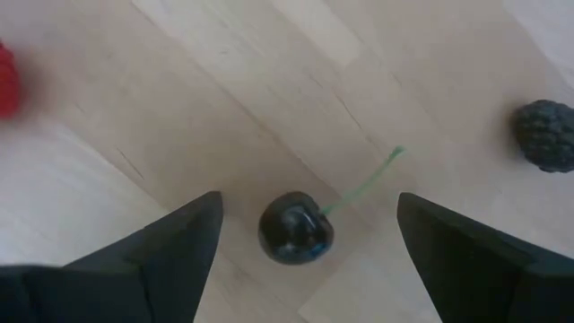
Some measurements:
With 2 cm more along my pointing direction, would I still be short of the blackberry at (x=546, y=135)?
No
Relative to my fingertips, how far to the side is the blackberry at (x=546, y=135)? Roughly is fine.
8 cm right
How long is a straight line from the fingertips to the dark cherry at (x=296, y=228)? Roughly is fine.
1 cm
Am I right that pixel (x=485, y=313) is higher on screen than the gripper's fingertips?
No
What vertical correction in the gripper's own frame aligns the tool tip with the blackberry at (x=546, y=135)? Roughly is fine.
3 cm up
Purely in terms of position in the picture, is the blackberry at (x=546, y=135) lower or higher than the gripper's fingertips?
Higher
